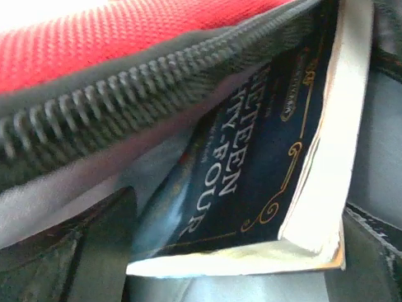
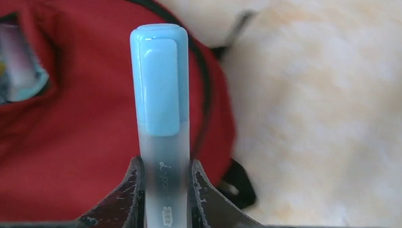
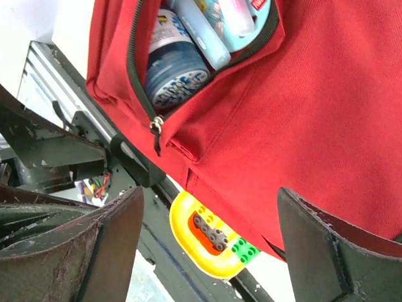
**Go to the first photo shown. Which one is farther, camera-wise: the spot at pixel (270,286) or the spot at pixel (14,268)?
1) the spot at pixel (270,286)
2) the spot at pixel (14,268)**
1) the spot at pixel (270,286)

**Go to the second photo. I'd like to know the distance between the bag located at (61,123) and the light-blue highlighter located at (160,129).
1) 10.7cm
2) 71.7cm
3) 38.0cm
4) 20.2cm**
4) 20.2cm

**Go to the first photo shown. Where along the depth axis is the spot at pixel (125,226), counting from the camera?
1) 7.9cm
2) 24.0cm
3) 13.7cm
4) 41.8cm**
3) 13.7cm

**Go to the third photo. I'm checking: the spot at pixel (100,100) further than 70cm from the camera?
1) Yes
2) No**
2) No

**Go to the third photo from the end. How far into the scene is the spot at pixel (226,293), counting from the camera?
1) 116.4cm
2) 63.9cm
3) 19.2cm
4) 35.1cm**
3) 19.2cm

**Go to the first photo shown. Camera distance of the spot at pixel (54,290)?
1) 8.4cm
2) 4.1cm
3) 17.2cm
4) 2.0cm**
1) 8.4cm

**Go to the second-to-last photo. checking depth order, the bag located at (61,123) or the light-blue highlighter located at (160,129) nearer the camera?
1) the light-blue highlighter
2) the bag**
1) the light-blue highlighter

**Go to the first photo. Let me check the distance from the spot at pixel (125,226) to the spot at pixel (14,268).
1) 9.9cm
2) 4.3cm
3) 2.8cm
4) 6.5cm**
4) 6.5cm

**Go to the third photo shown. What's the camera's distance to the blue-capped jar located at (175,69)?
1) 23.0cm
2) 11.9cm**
1) 23.0cm

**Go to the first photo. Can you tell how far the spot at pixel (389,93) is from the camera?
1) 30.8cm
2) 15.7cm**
2) 15.7cm

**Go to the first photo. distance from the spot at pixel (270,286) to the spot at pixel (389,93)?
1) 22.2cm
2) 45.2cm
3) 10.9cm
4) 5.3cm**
3) 10.9cm

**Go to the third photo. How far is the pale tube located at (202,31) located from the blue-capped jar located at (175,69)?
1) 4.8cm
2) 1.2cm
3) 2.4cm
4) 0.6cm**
1) 4.8cm

